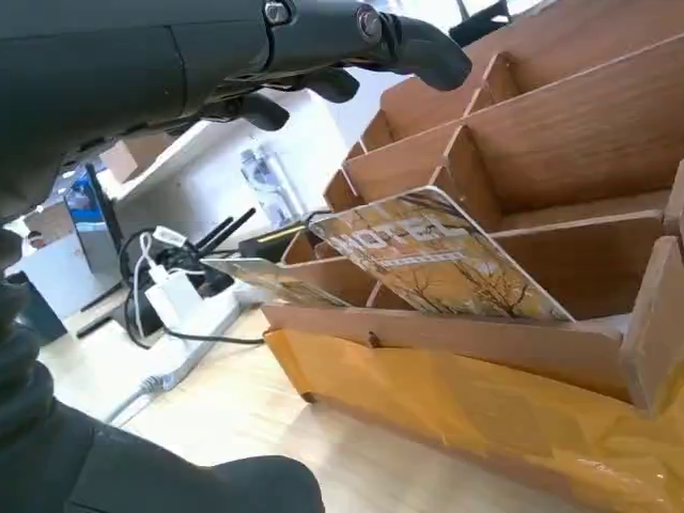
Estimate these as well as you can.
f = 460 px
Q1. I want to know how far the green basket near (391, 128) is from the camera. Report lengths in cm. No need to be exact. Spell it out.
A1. Not visible.

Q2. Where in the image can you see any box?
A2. (553, 354)

